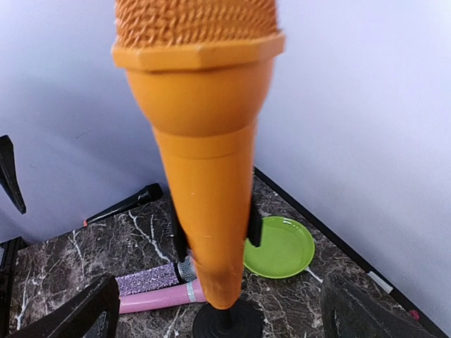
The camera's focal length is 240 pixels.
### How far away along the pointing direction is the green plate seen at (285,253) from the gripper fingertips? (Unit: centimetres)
25.9cm ahead.

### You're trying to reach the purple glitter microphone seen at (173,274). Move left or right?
Easy: left.

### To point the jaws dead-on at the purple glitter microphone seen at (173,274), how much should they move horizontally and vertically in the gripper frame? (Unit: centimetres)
Shift 7.9cm left and 23.8cm down.

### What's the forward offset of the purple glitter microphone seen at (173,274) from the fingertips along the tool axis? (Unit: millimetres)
Looks like 205mm.

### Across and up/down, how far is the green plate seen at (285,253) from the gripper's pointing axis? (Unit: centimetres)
Shift 12.6cm right and 24.3cm down.

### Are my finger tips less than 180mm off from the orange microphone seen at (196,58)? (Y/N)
Y

